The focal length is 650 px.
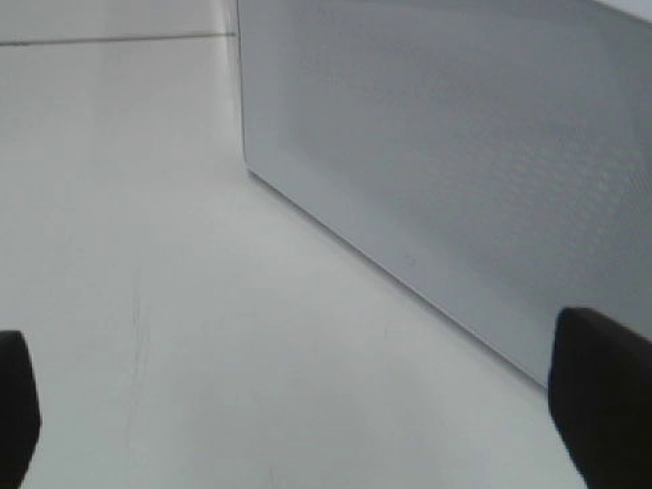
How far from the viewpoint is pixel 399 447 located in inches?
15.90

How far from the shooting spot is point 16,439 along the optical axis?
11.3 cm

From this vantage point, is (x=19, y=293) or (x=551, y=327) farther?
(x=19, y=293)

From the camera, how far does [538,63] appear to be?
0.29 metres

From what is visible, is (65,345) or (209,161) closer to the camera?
(65,345)

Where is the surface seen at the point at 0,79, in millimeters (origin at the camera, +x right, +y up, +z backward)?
(-314, 159, -617)

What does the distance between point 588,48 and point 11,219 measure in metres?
0.43

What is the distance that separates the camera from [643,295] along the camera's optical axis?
1.077ft

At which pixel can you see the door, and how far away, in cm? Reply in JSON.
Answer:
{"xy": [473, 141], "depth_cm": 34.9}

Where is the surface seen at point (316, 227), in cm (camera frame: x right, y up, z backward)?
(-0.8, 1.4, -51.4)

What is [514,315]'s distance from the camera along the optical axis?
408 millimetres

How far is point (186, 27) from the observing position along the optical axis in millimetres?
689

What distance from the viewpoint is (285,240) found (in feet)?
1.65

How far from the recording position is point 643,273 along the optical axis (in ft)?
1.05

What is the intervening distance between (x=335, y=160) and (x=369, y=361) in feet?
0.45

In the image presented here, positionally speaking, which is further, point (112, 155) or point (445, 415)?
point (112, 155)

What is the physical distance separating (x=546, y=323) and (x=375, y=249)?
132 millimetres

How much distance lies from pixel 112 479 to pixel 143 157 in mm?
273
